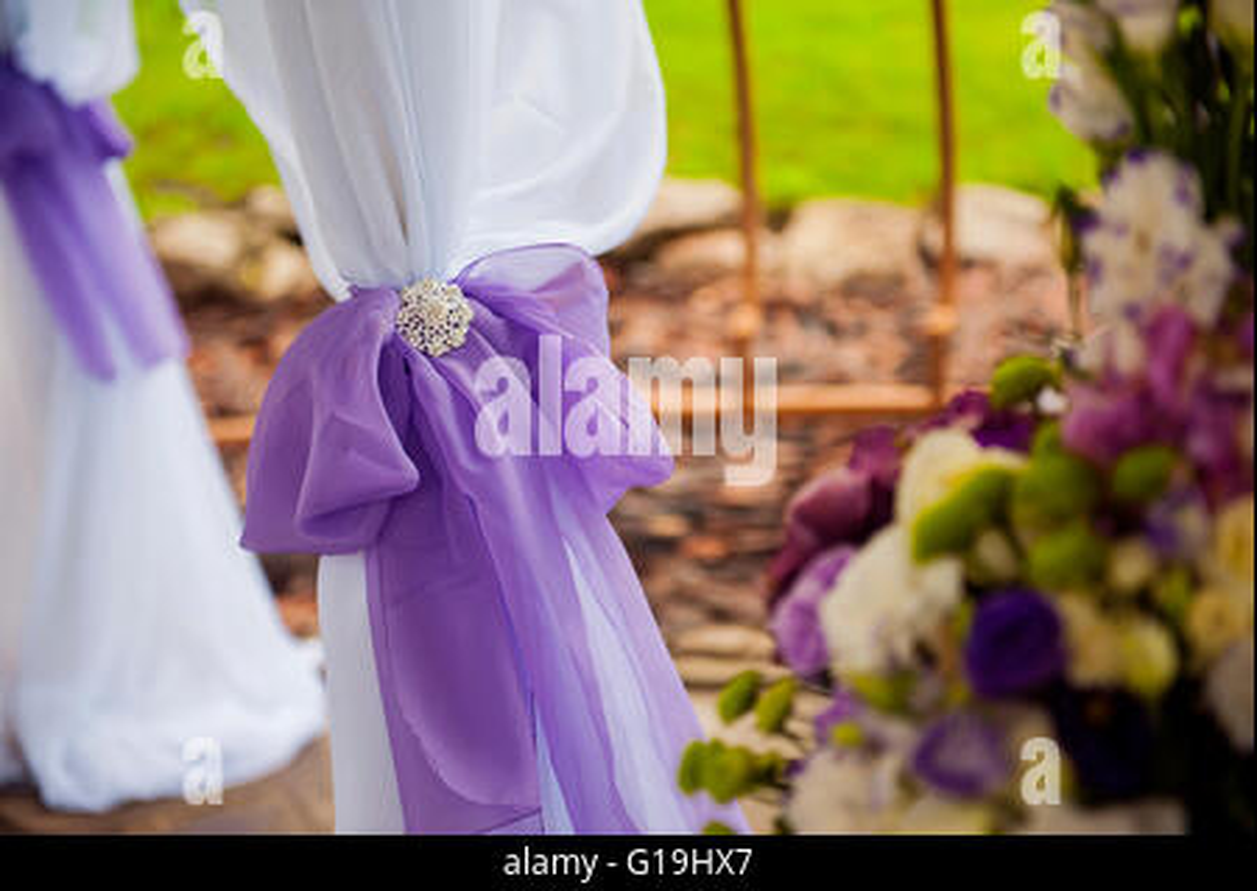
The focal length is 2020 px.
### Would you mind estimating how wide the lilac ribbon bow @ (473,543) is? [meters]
0.3

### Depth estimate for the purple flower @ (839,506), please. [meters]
0.9

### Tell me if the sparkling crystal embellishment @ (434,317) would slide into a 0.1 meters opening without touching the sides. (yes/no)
yes

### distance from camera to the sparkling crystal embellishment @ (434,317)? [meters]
1.2

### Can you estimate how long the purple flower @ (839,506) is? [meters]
0.1

